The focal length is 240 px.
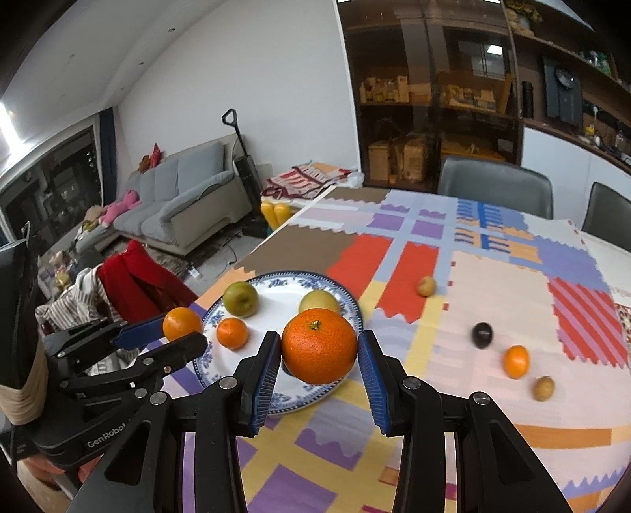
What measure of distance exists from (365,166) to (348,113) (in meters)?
0.455

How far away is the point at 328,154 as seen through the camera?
1592 mm

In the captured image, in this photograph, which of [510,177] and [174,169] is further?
[174,169]

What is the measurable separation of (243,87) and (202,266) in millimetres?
1534

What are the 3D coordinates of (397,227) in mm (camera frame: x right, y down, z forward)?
(153, -87, 456)

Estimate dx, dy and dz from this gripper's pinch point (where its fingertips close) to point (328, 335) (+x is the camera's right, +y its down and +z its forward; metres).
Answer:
(0.003, -0.007, -0.019)

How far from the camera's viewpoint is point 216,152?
1846mm

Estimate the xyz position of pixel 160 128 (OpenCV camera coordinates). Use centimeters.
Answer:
(-202.4, -181.8, 219.7)

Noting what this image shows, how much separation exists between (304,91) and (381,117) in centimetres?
64.8

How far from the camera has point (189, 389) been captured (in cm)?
23.9

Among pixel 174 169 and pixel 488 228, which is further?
pixel 174 169

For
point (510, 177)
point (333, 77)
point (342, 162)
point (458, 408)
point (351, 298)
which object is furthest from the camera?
point (342, 162)

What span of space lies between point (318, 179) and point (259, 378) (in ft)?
4.803

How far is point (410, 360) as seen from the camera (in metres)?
0.238

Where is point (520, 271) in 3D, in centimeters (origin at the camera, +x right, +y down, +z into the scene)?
(33.8, -0.1, 30.5)

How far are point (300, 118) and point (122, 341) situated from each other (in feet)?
5.855

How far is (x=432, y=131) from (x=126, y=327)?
4.402 ft

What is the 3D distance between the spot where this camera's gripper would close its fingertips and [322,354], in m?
0.023

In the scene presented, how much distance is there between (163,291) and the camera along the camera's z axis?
454 millimetres

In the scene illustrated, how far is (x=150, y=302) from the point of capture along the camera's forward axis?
45.8 centimetres

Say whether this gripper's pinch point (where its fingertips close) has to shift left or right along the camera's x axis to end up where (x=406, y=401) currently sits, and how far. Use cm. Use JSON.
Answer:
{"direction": "right", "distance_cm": 2.8}

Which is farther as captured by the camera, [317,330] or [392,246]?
[392,246]

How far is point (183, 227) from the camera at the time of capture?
1.601m

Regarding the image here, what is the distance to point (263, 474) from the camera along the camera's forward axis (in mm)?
161

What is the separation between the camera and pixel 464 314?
27.0 cm

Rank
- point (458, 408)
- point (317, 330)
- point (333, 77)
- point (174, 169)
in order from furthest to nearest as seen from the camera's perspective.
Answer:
point (174, 169), point (333, 77), point (317, 330), point (458, 408)

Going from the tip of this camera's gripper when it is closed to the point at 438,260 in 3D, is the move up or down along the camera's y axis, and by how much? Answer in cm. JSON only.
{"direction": "up", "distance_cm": 5.5}
